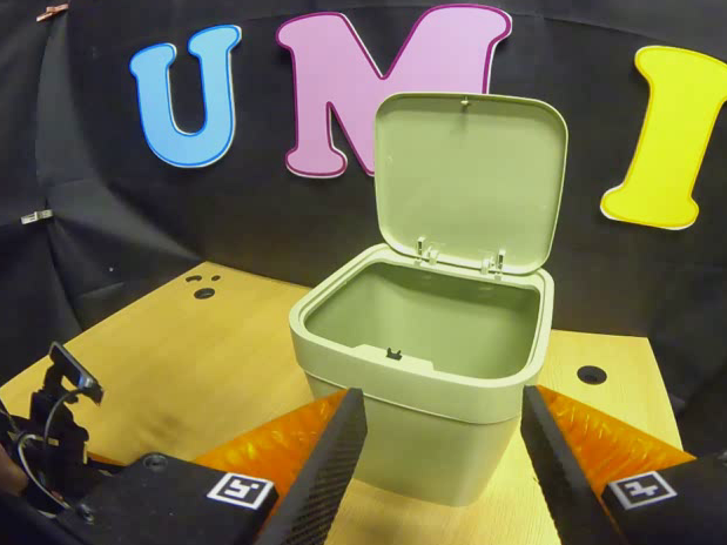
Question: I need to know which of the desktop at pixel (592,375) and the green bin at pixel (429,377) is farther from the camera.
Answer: desktop

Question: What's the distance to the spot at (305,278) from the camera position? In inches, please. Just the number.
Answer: 31

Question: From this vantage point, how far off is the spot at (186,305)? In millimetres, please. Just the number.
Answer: 783

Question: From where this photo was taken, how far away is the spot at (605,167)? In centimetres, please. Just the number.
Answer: 41

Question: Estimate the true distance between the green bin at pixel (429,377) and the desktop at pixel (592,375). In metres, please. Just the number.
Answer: 0.46

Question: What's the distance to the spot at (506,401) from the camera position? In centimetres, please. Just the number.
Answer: 23

